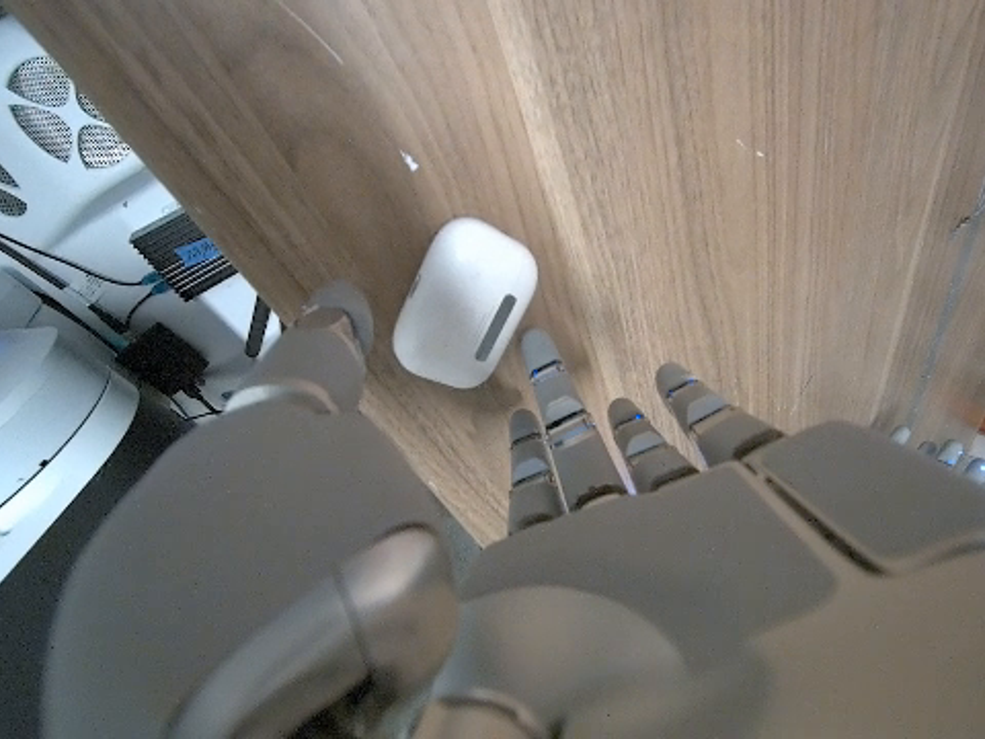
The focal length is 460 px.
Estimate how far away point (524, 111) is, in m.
0.163
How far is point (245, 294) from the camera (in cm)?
65.3
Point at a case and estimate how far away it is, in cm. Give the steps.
Pixel: (464, 302)
Endpoints: (432, 380), (499, 231)
Span in the image = √((499 - 432)² + (380 - 231)²) = 163 px
True span ≈ 5.7 cm
Depth = focal length · true span / span in the image = 460 · 5.7 / 163 = 16.1 cm
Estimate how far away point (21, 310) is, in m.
0.538
